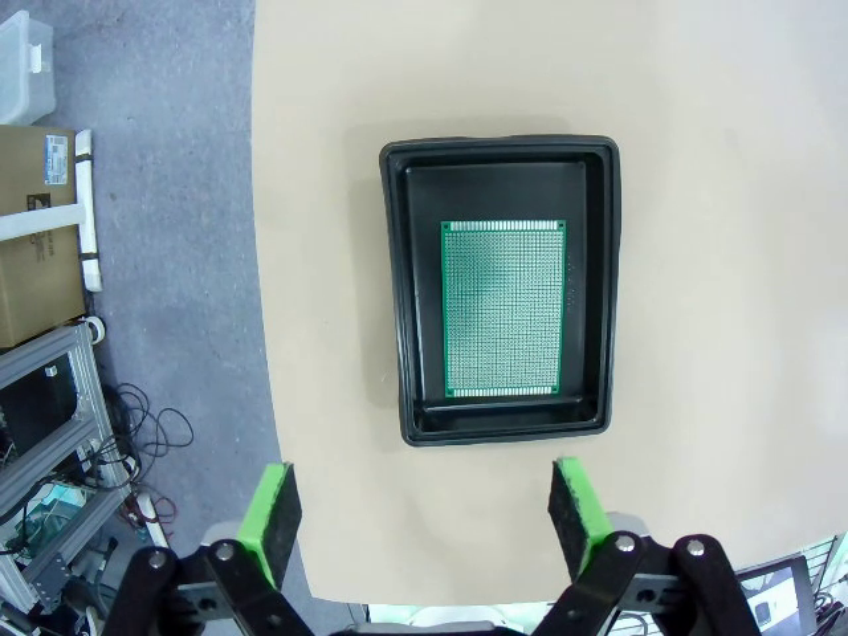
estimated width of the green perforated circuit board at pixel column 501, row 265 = 3.1 inches
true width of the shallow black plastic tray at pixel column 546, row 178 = 5.3 inches
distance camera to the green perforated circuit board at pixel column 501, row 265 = 11.8 inches
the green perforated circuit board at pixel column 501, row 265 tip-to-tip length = 4.7 inches
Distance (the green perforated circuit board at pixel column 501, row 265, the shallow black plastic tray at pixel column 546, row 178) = 2.5 inches
